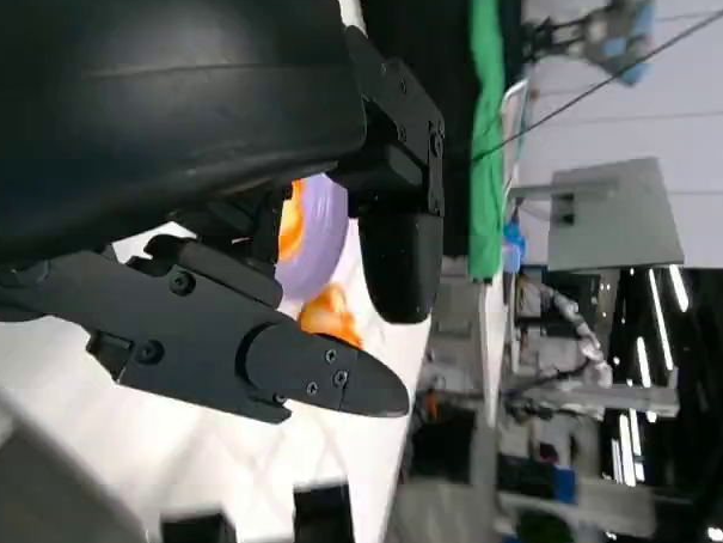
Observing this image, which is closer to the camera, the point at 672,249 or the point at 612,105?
the point at 672,249

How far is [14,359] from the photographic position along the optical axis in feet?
0.646

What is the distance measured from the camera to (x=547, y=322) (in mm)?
2571

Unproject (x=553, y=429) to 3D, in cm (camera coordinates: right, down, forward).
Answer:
(194.6, 161.0, 467.9)

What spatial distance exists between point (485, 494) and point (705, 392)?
2.178m

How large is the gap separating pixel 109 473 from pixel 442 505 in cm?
325.9

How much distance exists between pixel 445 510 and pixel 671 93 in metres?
2.764

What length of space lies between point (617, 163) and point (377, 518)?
1.520m

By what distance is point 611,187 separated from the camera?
1.500m

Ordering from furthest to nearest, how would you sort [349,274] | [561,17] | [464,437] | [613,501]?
[613,501] > [464,437] > [561,17] > [349,274]

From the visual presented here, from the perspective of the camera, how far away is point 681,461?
4060 millimetres

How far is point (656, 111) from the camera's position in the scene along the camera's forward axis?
6.371 feet

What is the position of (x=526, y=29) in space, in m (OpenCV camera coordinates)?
(0.464, -0.685, 1.309)

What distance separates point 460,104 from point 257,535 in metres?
0.766

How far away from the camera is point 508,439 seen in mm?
4768

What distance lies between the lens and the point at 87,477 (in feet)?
0.747

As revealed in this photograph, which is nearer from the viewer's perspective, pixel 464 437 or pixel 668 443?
pixel 464 437

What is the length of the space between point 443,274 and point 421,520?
6.866 feet

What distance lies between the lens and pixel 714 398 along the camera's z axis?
11.626 feet

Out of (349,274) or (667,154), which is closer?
(349,274)

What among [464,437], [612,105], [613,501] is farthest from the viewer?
[613,501]

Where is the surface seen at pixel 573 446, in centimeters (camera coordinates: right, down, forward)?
(208.6, 173.7, 454.9)

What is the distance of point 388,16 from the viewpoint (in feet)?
2.623
